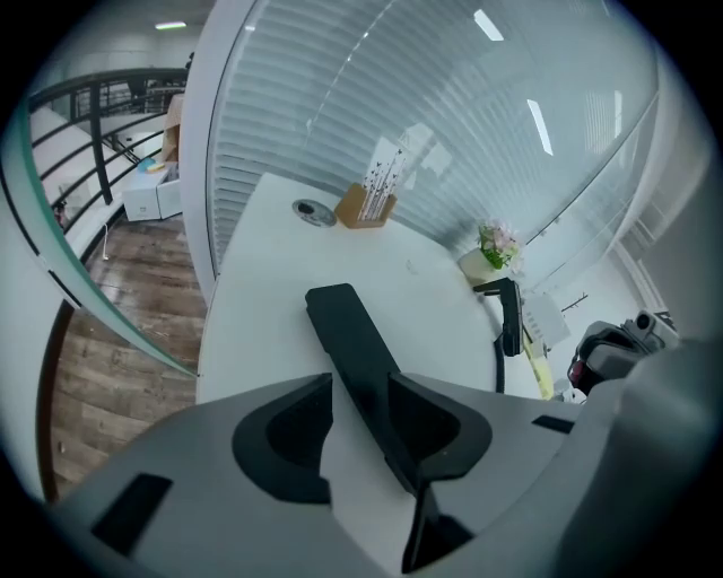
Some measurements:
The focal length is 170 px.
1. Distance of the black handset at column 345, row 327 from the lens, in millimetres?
Approximately 130 mm
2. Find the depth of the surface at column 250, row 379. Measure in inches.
Approximately 4 in
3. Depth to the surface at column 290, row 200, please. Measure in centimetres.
Approximately 22 cm
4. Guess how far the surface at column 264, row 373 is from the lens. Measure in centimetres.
Approximately 10 cm
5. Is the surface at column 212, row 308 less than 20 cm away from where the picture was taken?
Yep
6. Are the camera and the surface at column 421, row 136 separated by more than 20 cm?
Yep
